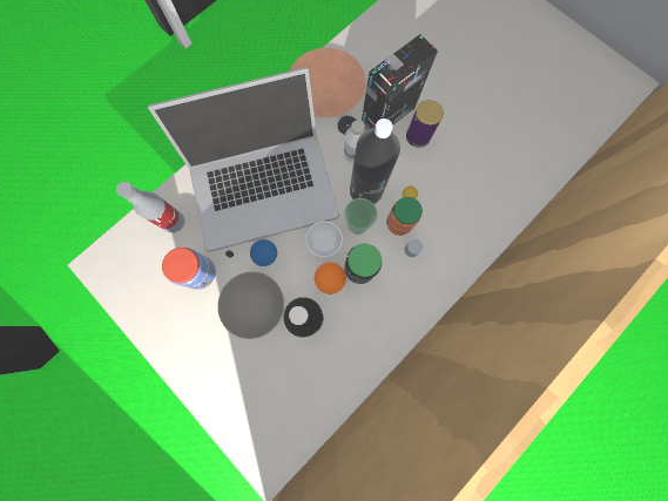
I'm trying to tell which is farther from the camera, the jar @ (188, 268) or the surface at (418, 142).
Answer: The surface at (418, 142).
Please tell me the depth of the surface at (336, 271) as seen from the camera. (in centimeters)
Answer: 83.2 cm.
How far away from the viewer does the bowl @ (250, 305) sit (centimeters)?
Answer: 87.5 cm.
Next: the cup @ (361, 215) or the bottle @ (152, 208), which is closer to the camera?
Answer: The bottle.
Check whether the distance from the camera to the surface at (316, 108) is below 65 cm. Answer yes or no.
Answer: No.
